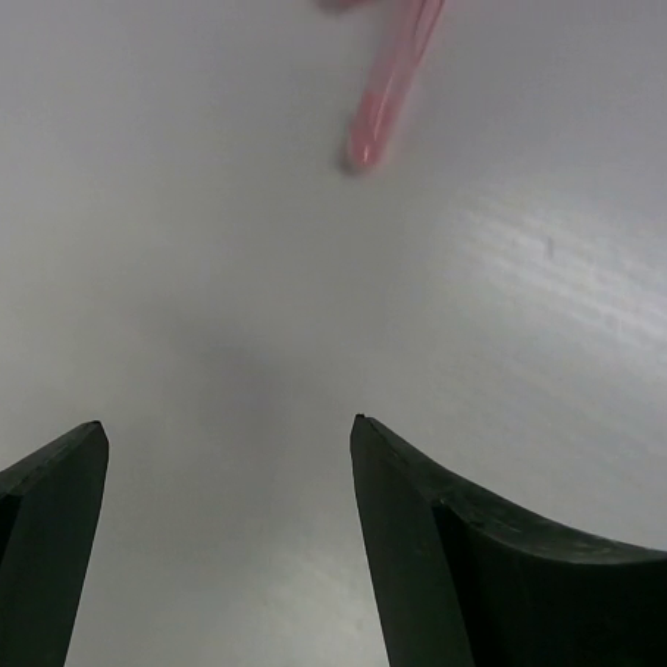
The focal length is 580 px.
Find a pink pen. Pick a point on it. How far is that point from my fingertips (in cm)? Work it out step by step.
Where the fingertips would meet: pixel (227, 432), depth ≈ 14.9 cm
Pink pen: pixel (387, 88), depth ≈ 20.2 cm
Ahead = object depth − fingertip depth = 20.2 − 14.9 = 5.3 cm
Right of the fingertips ≈ 5.4 cm
Down from the fingertips ≈ -11.3 cm
Distance = √(ahead² + right² + down²) = √(5.3² + 5.4² + (-11.3)²) = 13.6 cm
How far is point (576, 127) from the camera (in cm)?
18.9
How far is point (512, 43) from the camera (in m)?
0.192
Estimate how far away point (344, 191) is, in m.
0.207
